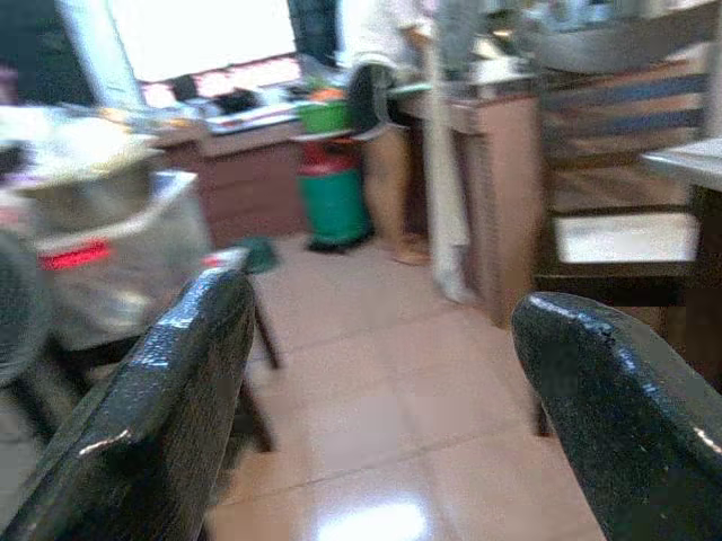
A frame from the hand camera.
When the surface at column 517, row 25 and the surface at column 148, row 248 are compared by camera distance, the farther is the surface at column 517, row 25.
When the surface at column 241, row 304 and the surface at column 443, row 90 are compared by camera distance, the farther is the surface at column 443, row 90.
When the surface at column 205, row 286 and the surface at column 614, row 49 are compared by camera distance, the farther is the surface at column 614, row 49.
The surface at column 443, row 90 and the surface at column 703, row 390 are 1409 mm apart.
The surface at column 703, row 390 lies at roughly 62 mm from the camera.
In the real scene, the surface at column 517, row 25 and the surface at column 205, row 286 are separated by 1291 mm, point to point.
